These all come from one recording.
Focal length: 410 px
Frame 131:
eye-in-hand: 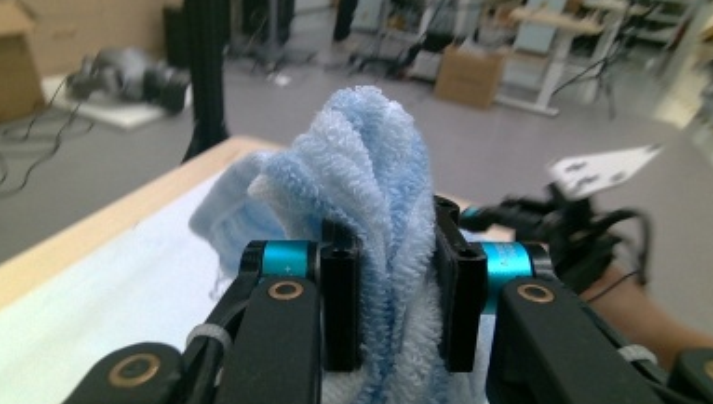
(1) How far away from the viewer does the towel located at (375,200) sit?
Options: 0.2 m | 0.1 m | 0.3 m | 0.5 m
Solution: 0.1 m
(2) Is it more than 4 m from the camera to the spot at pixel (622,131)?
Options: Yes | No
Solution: No
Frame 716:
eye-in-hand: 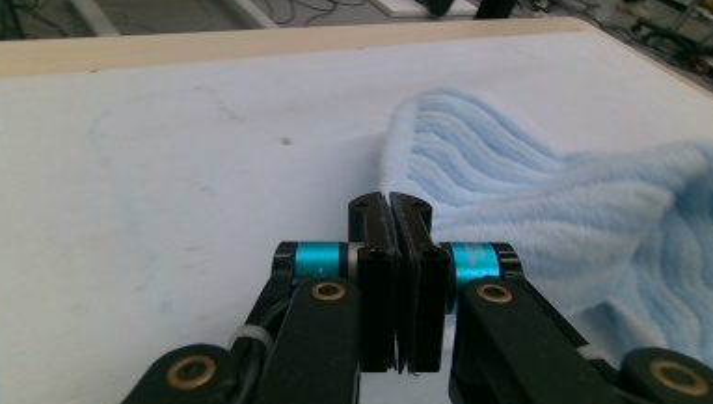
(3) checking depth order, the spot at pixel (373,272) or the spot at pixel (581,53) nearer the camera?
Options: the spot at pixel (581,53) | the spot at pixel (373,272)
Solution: the spot at pixel (373,272)
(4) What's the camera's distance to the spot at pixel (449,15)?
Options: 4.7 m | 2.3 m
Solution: 2.3 m
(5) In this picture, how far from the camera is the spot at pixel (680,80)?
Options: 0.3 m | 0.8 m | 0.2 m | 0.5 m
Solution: 0.5 m
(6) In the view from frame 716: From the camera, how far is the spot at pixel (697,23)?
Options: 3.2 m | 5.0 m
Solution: 3.2 m
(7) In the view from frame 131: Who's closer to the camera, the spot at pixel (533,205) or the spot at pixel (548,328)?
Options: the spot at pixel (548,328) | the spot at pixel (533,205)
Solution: the spot at pixel (548,328)
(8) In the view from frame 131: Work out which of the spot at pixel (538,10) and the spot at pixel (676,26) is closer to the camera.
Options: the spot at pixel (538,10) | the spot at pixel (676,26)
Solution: the spot at pixel (538,10)
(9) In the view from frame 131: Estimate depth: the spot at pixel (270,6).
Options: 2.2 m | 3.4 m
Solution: 3.4 m
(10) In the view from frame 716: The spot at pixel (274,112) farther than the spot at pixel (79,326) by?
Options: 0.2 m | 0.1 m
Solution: 0.1 m
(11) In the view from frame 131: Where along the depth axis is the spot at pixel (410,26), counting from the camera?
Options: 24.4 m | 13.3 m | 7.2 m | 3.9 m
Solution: 3.9 m
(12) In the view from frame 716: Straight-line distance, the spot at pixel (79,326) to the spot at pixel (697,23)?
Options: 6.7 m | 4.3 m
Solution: 4.3 m
